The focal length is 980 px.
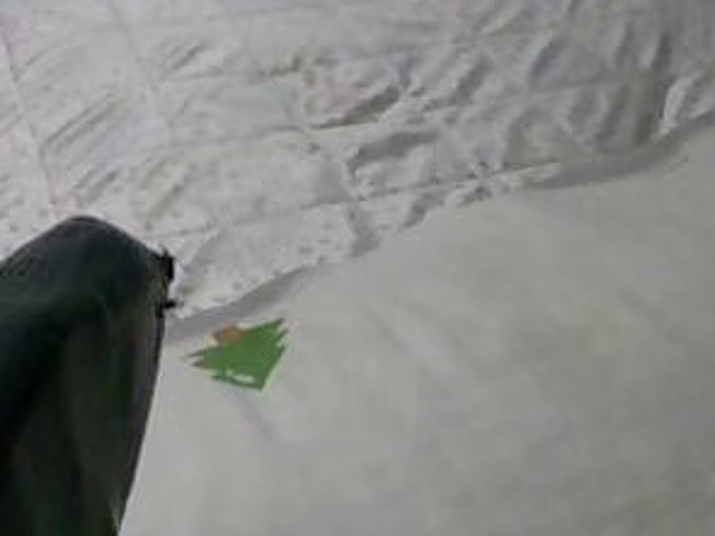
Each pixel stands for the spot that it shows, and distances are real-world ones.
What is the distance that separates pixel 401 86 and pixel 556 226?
401 mm

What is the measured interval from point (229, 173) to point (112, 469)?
25.02 inches

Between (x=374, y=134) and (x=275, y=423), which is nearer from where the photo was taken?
(x=275, y=423)

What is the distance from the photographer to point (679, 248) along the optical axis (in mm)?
408

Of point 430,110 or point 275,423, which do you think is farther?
point 430,110

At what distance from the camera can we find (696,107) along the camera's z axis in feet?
2.604

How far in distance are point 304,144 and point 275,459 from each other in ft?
1.426

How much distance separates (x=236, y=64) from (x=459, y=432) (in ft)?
1.813

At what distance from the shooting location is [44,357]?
0.072m

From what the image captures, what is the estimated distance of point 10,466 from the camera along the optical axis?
0.215 ft

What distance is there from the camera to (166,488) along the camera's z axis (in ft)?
1.112

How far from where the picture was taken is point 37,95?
30.77 inches

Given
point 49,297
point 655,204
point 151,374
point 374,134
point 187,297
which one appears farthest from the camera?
point 374,134

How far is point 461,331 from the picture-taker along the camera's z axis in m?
0.373

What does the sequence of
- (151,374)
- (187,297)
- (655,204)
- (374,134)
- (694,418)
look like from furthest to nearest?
(374,134)
(187,297)
(655,204)
(694,418)
(151,374)

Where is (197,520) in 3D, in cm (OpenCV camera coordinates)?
(-5.1, 8.1, 32.6)

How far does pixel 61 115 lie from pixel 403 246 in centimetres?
41.6

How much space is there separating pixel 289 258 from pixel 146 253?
21.62 inches

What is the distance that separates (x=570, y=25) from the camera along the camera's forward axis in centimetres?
88.8

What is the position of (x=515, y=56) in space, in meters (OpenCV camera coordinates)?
(0.137, -0.182, 0.846)

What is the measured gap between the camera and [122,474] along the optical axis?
0.091 metres

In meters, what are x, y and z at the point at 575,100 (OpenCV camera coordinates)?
(0.178, -0.136, 0.796)

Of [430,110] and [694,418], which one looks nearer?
[694,418]
